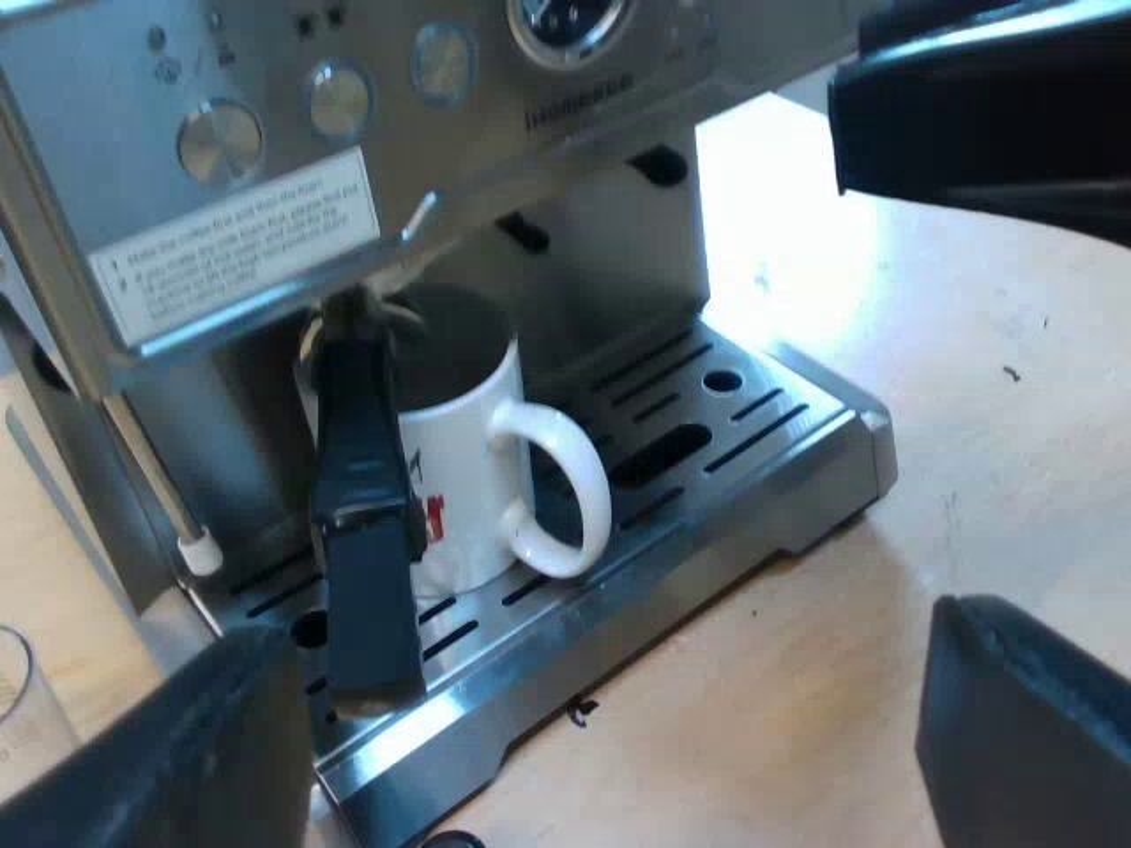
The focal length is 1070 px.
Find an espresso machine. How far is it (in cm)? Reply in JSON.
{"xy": [218, 163], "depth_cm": 23.9}
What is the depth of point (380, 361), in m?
0.304
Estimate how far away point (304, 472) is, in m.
0.437
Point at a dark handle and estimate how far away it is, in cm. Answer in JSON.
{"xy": [366, 516], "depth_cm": 25.9}
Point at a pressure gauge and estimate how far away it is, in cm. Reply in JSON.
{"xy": [559, 34], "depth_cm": 28.3}
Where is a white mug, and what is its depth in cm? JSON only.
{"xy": [469, 424], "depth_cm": 36.6}
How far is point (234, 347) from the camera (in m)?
0.384
